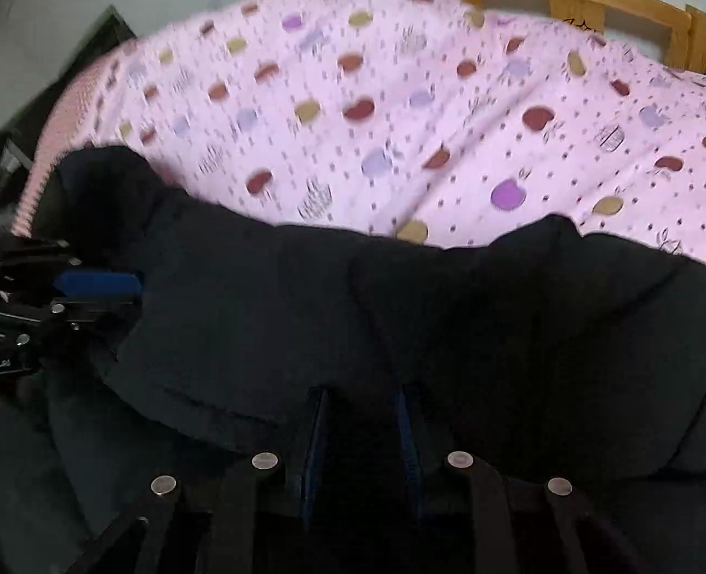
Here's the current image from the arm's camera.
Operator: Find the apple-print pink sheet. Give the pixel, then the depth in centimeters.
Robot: (466, 123), 18 cm
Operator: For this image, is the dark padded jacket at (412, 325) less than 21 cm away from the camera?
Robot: yes
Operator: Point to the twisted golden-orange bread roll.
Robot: twisted golden-orange bread roll not found
